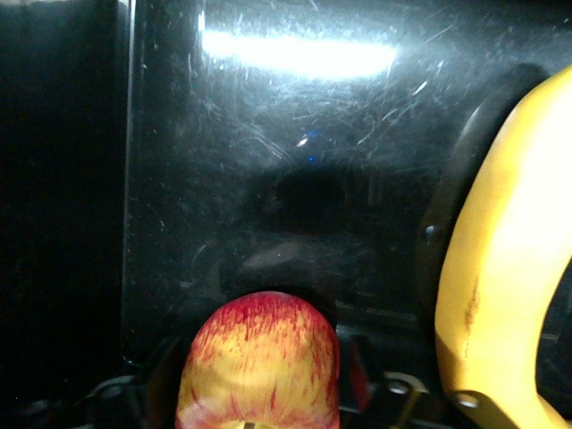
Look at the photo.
Q1. left or right of the gripper, the banana at (508, 258)?
A1. right

